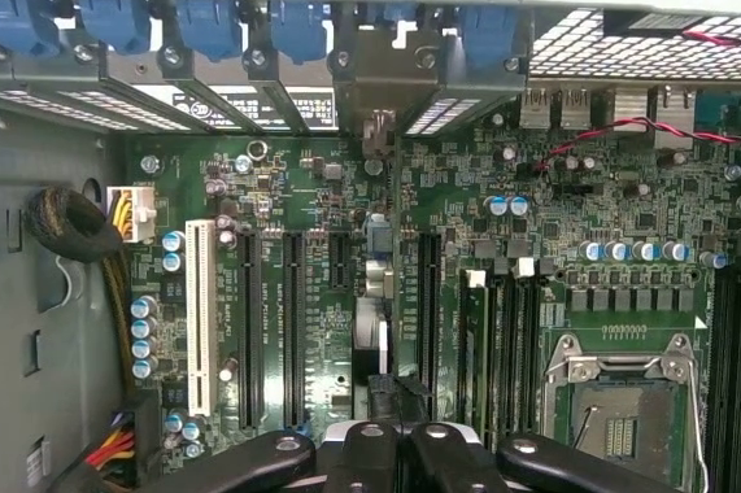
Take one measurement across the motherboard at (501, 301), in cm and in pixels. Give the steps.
Physical size ≈ 27.8 cm
Edge pixels: (133, 284), (724, 312)
Size in pixels = √((724 - 133)² + (312 - 284)²) = 592 px
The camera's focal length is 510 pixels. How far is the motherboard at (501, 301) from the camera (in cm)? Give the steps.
Distance from the camera = focal length × physical size / size in pixels = 510 × 27.8 / 592 = 23.9 cm
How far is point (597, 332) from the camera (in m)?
0.242
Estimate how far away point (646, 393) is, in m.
0.244
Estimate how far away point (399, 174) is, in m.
0.227
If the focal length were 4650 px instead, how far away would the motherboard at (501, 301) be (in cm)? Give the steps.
Distance from the camera = focal length × physical size / size in pixels = 4650 × 27.8 / 592 = 218.4 cm
